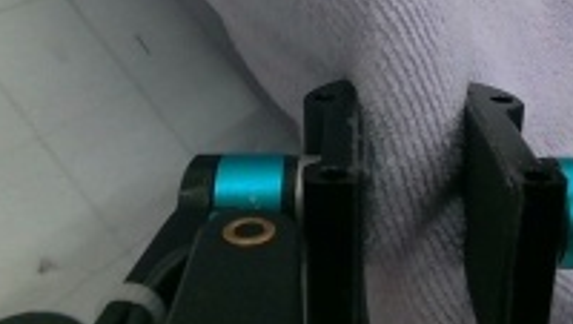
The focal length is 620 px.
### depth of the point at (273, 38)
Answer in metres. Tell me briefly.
Roughly 0.097 m.

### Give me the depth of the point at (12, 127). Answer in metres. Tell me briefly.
It's about 0.103 m away.

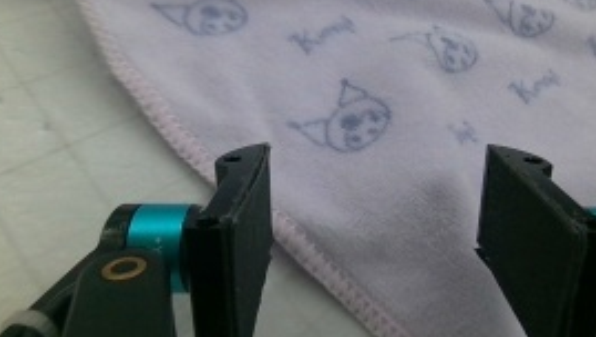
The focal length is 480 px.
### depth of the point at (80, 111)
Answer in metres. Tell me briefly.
Roughly 0.127 m.

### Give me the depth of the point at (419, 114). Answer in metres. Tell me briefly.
It's about 0.144 m away.

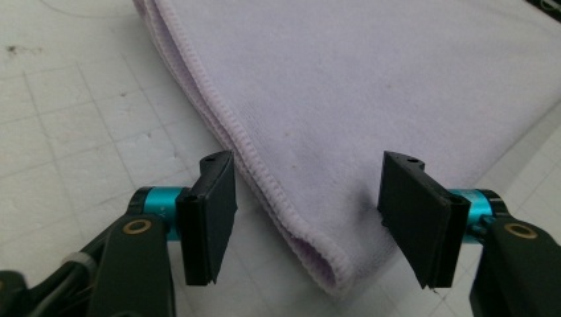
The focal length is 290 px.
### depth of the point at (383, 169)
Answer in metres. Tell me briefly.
Roughly 0.096 m.

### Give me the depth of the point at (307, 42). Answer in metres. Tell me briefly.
It's about 0.163 m away.

